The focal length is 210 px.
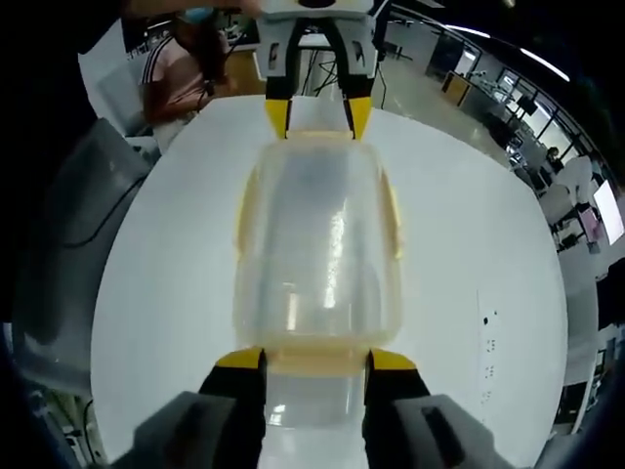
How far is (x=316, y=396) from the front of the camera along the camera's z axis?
172mm

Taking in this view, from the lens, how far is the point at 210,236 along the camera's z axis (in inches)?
9.21

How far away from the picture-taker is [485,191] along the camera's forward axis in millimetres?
347

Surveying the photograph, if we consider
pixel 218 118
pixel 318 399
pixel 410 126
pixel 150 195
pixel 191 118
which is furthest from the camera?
pixel 191 118

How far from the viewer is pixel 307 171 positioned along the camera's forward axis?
0.686 feet

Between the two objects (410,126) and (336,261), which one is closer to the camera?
(336,261)

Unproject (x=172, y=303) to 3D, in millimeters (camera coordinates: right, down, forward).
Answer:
(-165, 62, 194)

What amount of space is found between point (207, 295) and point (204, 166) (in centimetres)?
21.4

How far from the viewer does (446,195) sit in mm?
311

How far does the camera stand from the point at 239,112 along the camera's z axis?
36.4 centimetres

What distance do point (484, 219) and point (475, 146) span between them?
10.000 ft

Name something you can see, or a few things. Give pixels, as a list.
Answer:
- seated person (181, 68)

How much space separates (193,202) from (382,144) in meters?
0.350

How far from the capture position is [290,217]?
0.198m

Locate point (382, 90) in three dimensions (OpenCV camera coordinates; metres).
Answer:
(0.982, -2.285, 2.152)

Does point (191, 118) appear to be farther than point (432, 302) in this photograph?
Yes

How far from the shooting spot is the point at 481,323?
216 mm

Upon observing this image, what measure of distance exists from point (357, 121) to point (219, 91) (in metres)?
0.881
